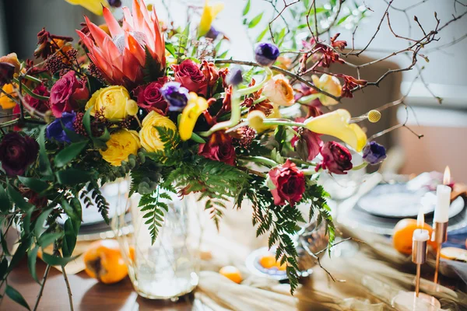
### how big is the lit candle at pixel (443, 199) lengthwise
9 cm

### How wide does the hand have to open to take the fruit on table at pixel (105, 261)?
8 cm

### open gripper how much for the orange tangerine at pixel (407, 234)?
8 cm

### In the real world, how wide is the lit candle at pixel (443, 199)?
2 cm

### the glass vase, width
13 cm

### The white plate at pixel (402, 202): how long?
22 cm

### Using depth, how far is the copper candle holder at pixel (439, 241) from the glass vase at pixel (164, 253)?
47 cm

